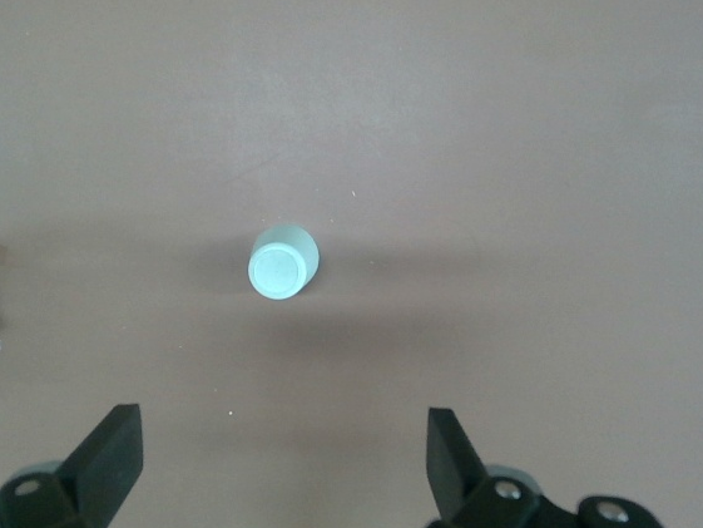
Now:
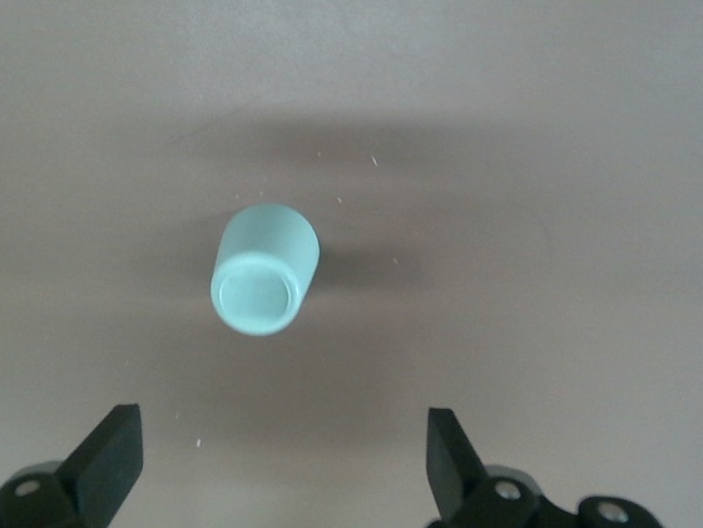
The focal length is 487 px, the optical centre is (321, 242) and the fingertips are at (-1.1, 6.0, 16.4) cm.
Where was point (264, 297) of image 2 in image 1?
[283, 273]
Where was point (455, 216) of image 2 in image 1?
[410, 230]
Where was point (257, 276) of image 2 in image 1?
[279, 258]
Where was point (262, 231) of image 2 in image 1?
[281, 236]
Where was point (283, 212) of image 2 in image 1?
[295, 228]
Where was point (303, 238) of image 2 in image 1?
[309, 244]
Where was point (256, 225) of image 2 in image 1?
[277, 234]
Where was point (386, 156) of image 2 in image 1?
[361, 190]
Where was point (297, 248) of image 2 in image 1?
[305, 248]
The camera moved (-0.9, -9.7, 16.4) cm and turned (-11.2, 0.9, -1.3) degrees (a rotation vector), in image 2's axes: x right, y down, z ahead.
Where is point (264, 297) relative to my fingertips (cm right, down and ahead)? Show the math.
Match in image 1: (283, 273)
Lens distortion: small
Without the rotation = (283, 273) rotated by (11.2, -0.9, 1.3) degrees = (275, 176)
Shift in y = 176 − 297 = -121 px
Pixels from centre = 176 − 242 = -66 px
Depth = (focal length × move down − pixels from centre × move ahead) ÷ shift = (487 × (-9.7) − (-66) × 16.4) ÷ (-121) = (-4723.9 − (-1082.4)) ÷ (-121) = -3641.5 ÷ (-121) = 30.1 cm
Right of the camera = (x − centre x) × depth ÷ focal length = (264 − 321) × 30.1 ÷ 487 = -3.5 cm
Down from the camera = (y − centre y) × depth ÷ focal length = (297 − 242) × 30.1 ÷ 487 = 3.4 cm
From the fingertips = (right, down, depth) − fingertips = (-3.5, 3.4, 30.1) − (-1.1, 6.0, 16.4) = (-2.4, -2.6, 13.7) cm
Between the fingers? no
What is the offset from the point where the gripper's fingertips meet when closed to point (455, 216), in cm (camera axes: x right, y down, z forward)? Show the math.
Match in image 1: (410, 230)
Lens distortion: small
Without the rotation = (410, 230) rotated by (11.2, -0.9, 1.3) degrees = (405, 135)
Shift in y = 135 − 216 = -81 px
Pixels from centre = 135 − 242 = -107 px
Depth = (focal length × move down − pixels from centre × move ahead) ÷ shift = (487 × (-9.7) − (-107) × 16.4) ÷ (-81) = (-4723.9 − (-1754.8)) ÷ (-81) = -2969.1 ÷ (-81) = 36.7 cm
Right of the camera = (x − centre x) × depth ÷ focal length = (455 − 321) × 36.7 ÷ 487 = 10.1 cm
Down from the camera = (y − centre y) × depth ÷ focal length = (216 − 242) × 36.7 ÷ 487 = -2.0 cm
From the fingertips = (right, down, depth) − fingertips = (10.1, -2.0, 36.7) − (-1.1, 6.0, 16.4) = (11.2, -8.0, 20.3) cm
Between the fingers? no
